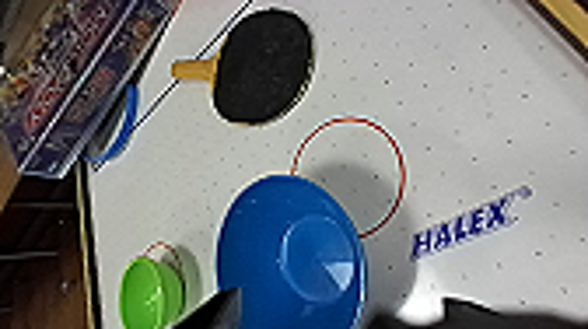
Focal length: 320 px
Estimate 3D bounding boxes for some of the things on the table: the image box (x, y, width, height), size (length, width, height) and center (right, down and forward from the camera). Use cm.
black ping pong paddle: [172, 10, 143, 112]; [22.6, 13.7, 2.0]; [-7.3, -11.1, 41.1] cm

